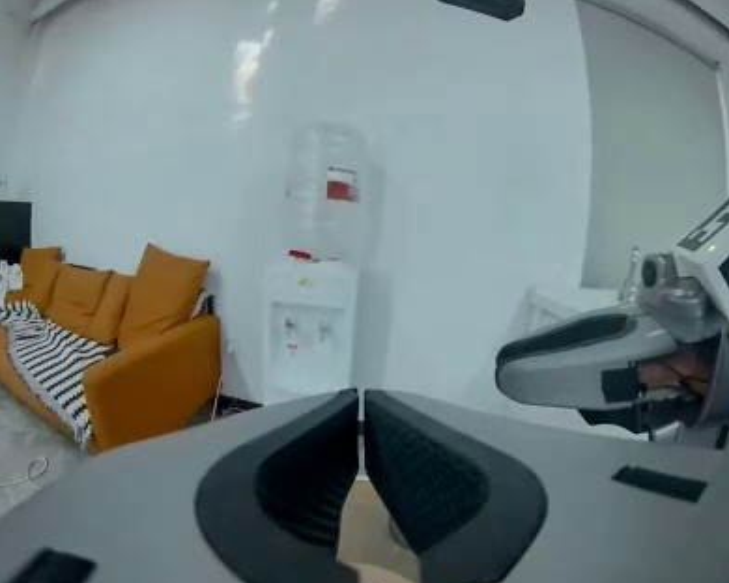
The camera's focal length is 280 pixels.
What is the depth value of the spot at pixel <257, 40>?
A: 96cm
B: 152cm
A
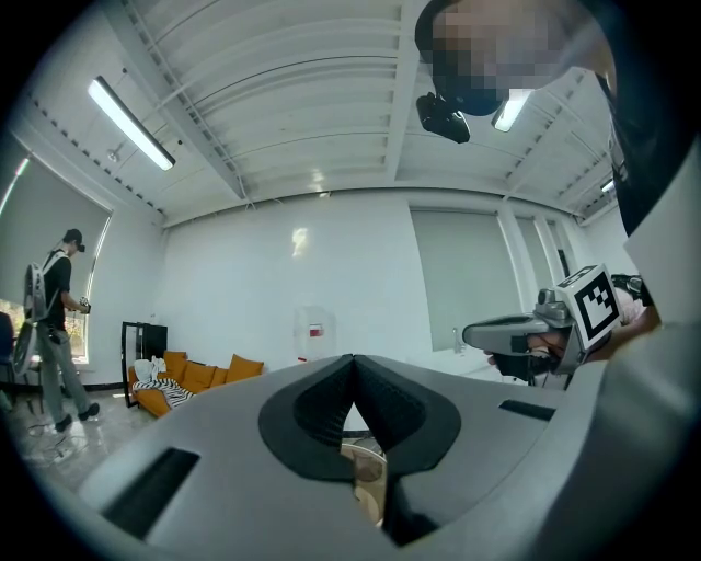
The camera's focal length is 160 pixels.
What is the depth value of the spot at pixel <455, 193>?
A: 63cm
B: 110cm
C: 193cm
C
